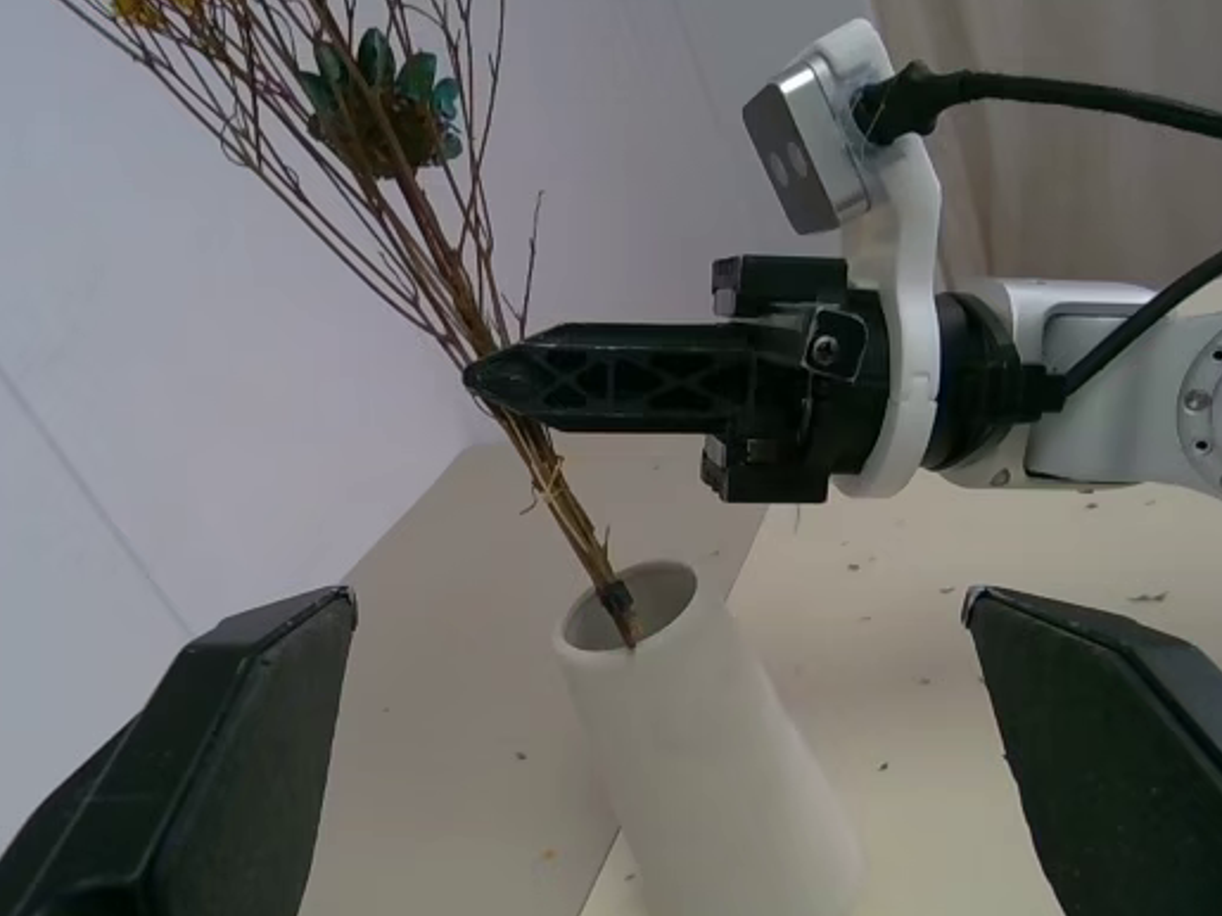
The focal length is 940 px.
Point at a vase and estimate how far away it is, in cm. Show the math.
Position in the image: (734, 824)
Edges: (615, 811), (791, 723)
Apparent size = √((791 − 615)² + (811 − 723)²) = 197 px
Actual size ≈ 6.8 cm
Depth = focal length × actual size ÷ apparent size = 940 × 6.8 ÷ 197 = 32.4 cm
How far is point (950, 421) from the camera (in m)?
0.260
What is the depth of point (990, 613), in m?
0.102
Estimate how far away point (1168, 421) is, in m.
0.251
